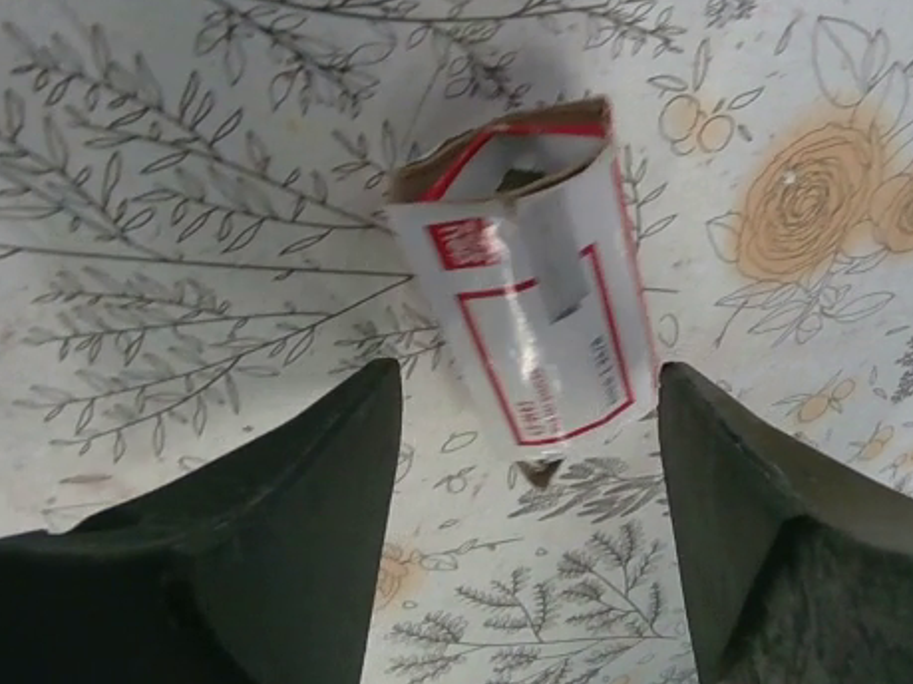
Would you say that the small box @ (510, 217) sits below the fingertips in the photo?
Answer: no
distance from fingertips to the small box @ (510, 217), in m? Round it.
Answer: 0.04 m
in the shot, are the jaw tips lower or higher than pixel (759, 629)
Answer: higher
